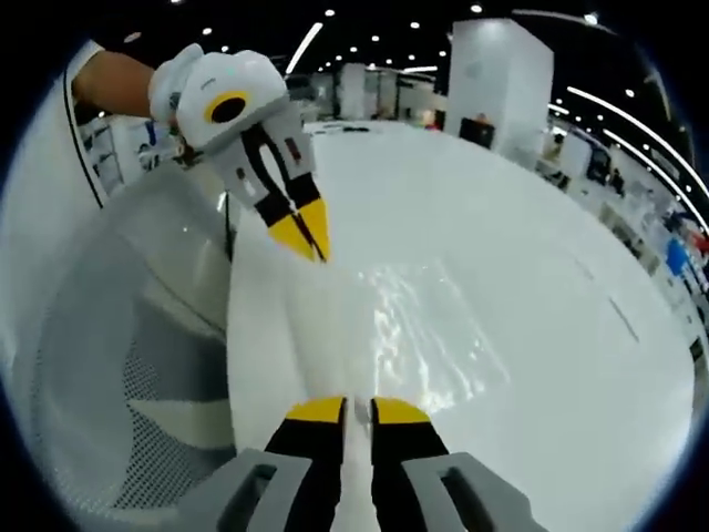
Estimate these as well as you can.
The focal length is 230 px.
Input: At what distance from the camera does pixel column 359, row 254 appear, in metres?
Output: 0.285 metres
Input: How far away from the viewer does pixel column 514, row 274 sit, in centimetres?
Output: 27.1 centimetres
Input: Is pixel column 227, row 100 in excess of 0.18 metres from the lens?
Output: No
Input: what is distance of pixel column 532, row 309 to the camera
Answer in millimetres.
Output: 226 millimetres
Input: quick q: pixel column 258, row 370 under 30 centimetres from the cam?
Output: Yes
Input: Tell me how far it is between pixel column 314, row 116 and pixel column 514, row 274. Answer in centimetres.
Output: 508.7 centimetres
